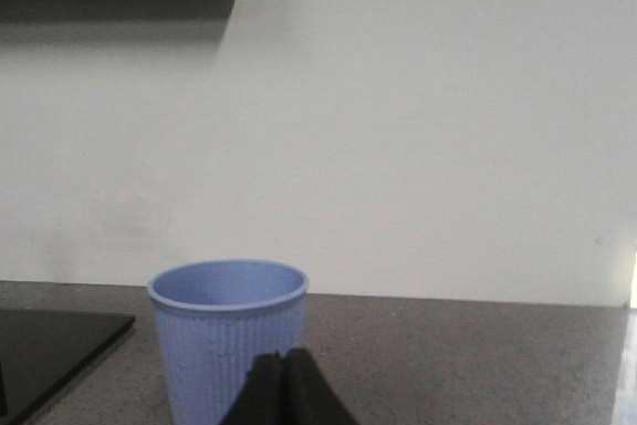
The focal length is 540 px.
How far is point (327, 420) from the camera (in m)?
0.078
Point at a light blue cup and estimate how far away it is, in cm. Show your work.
Location: (227, 344)
Edges: (164, 367), (300, 341)
Apparent size = √((300 − 164)² + (367 − 341)²) = 138 px
Actual size ≈ 6.8 cm
Distance = focal length × actual size ÷ apparent size = 540 × 6.8 ÷ 138 = 26.6 cm
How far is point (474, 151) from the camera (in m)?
0.528
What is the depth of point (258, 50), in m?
0.539
